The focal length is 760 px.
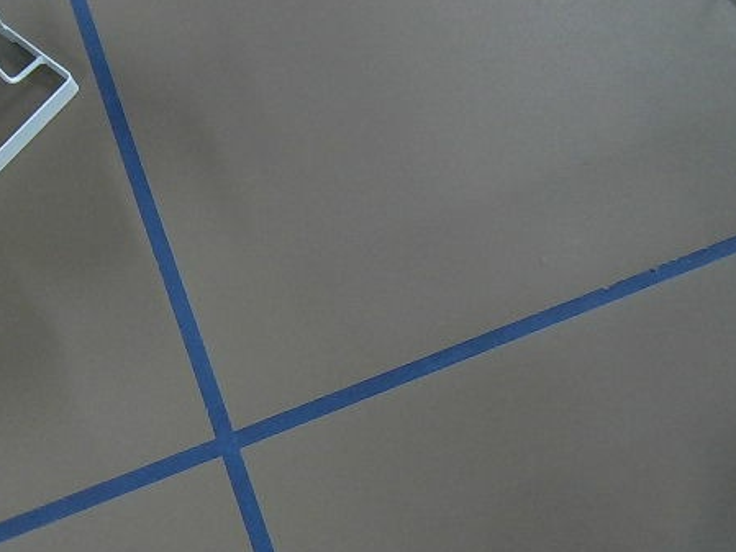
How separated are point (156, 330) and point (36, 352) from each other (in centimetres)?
6.6

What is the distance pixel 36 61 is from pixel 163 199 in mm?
116

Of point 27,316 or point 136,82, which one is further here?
point 136,82

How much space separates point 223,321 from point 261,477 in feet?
0.293

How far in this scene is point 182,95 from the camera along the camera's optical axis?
18.71 inches

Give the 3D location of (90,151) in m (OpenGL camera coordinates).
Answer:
(-0.166, 0.075, -0.462)

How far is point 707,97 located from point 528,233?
0.502 ft

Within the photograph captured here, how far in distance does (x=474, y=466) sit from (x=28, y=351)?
0.834 feet

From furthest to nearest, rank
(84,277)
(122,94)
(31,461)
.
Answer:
(122,94), (84,277), (31,461)

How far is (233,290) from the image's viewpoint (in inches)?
17.31

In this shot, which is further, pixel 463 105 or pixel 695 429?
pixel 463 105

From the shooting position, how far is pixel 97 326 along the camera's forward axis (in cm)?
43.2

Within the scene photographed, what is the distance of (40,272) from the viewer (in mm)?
440

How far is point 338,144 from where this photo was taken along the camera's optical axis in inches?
18.43

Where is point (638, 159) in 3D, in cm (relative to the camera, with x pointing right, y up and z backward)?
(16.8, 7.2, -47.0)

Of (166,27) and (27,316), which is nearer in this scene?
(27,316)

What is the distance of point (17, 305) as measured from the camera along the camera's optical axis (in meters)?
0.434

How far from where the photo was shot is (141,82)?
0.477m

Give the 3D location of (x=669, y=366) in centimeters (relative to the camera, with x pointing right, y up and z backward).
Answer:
(17.3, -5.2, -43.2)

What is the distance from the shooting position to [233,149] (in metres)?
0.465

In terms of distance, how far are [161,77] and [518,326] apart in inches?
10.49

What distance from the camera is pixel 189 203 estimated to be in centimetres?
45.4

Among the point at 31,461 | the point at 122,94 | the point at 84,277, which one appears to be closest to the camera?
the point at 31,461
